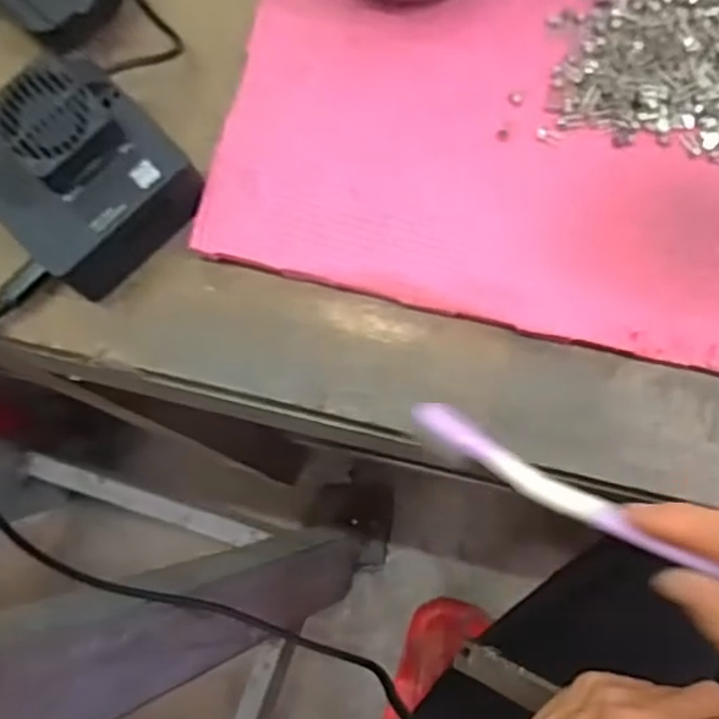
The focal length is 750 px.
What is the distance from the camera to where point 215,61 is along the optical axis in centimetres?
42.9

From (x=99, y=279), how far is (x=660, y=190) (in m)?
0.260

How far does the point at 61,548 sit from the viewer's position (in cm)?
106.3

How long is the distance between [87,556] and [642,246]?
0.946m

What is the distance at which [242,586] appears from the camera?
0.730 meters

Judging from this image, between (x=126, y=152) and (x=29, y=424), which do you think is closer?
(x=126, y=152)

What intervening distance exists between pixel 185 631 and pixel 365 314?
39.9 centimetres

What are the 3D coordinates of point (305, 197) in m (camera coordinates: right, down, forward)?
(-0.021, -0.071, 0.381)

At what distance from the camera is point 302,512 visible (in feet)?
3.505

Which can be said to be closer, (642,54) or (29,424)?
(642,54)

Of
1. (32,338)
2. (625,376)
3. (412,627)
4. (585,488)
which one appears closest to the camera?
(585,488)

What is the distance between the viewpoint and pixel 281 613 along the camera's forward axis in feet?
2.671

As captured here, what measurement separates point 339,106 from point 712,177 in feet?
0.581

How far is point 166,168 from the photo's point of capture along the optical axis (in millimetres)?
372

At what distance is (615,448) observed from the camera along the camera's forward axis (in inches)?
13.33

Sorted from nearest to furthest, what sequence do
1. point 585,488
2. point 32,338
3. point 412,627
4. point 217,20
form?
point 585,488, point 32,338, point 217,20, point 412,627

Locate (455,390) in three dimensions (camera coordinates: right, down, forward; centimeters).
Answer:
(4.6, 1.6, 35.7)

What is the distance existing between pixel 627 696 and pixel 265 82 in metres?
0.332

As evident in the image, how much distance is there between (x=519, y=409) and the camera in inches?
13.76

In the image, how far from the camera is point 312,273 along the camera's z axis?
372 mm

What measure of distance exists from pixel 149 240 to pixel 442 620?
706 mm

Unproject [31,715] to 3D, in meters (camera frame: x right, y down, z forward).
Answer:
(-0.209, 0.231, 0.495)
